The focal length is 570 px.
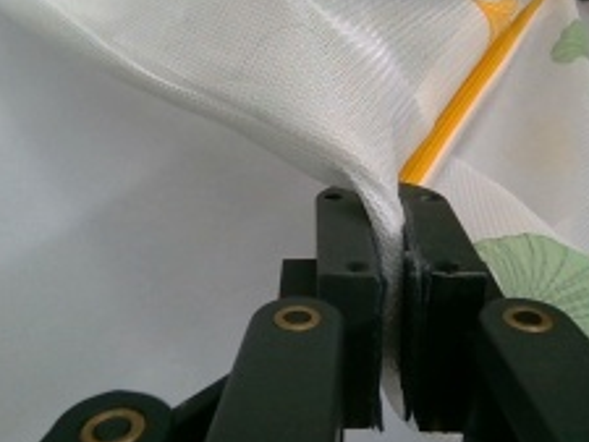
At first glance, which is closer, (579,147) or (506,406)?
(506,406)

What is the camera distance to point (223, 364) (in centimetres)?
16.3

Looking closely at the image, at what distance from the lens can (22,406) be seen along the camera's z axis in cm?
14.2

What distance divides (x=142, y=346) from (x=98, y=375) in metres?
0.01

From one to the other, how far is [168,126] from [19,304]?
7.4cm

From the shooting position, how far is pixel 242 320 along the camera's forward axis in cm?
17.1

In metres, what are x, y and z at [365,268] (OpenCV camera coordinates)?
(0.011, 0.007, 0.084)

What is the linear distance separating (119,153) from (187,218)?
3.0 centimetres

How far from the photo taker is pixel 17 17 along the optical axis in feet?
0.60

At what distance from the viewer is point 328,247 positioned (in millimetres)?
89

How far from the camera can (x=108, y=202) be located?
0.17 m

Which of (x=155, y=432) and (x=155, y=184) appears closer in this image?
(x=155, y=432)

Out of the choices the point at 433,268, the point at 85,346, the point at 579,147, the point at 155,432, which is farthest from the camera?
the point at 579,147

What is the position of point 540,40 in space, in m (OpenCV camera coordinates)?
(0.106, -0.078, 0.240)

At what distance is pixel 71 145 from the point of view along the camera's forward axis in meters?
0.18

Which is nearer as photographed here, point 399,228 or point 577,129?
point 399,228

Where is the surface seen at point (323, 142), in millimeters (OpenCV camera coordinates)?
(5, -14, 104)

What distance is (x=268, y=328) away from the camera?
0.07m

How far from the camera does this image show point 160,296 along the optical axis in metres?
0.17

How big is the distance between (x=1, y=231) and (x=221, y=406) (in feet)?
0.41

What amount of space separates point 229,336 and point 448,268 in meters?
0.10

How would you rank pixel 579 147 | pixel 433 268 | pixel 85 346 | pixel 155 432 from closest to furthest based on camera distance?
1. pixel 155 432
2. pixel 433 268
3. pixel 85 346
4. pixel 579 147

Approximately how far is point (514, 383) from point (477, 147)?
0.18m
